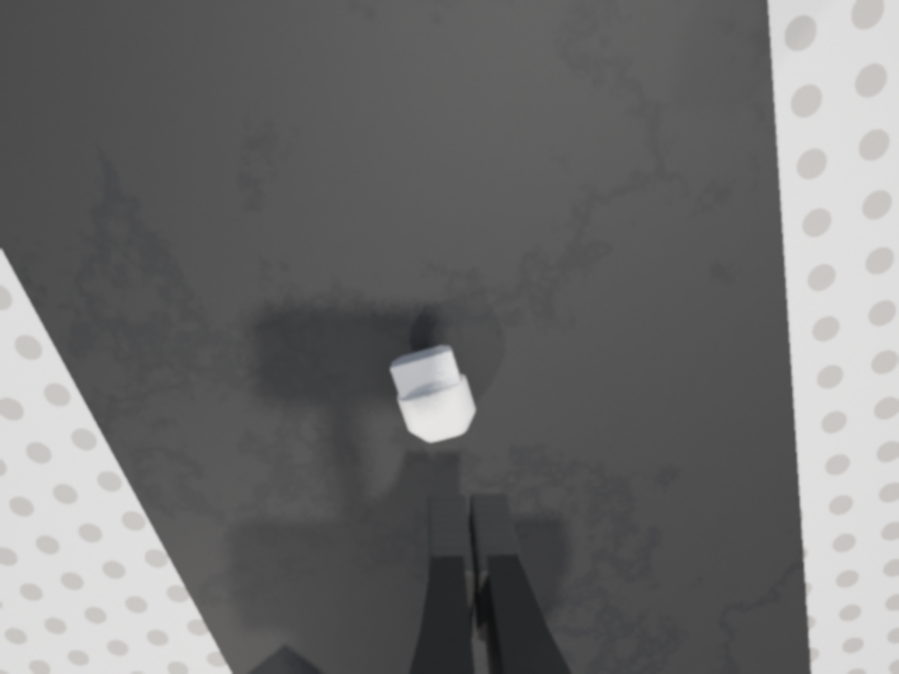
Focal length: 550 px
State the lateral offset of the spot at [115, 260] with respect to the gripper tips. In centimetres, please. Left by 11.6 cm
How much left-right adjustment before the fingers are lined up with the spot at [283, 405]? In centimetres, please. Left by 6.5 cm
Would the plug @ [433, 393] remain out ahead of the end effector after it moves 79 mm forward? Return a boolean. False
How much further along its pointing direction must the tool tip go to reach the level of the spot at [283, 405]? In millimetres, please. About 67 mm
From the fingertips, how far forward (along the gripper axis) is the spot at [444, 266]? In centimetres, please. About 6.6 cm
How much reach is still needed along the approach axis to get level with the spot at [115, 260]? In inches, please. About 2.8 in
